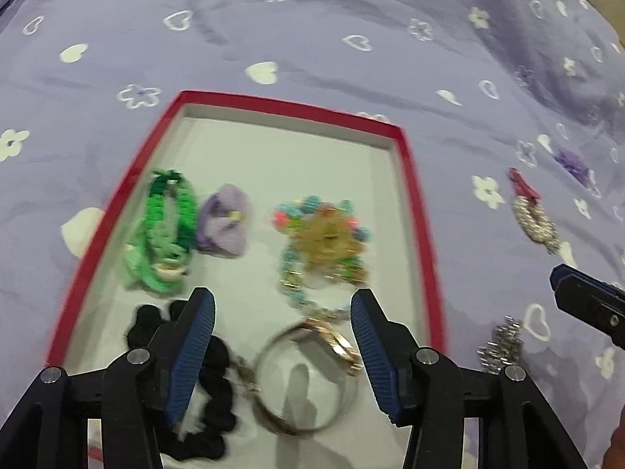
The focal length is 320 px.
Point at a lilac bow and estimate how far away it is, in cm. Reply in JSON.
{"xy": [221, 217], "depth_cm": 20.4}
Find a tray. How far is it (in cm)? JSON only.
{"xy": [281, 150], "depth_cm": 27.0}
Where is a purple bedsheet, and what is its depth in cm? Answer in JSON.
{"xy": [386, 0], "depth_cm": 39.5}
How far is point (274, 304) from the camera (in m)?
0.187
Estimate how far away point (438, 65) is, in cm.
39.3
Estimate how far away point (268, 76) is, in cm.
33.7
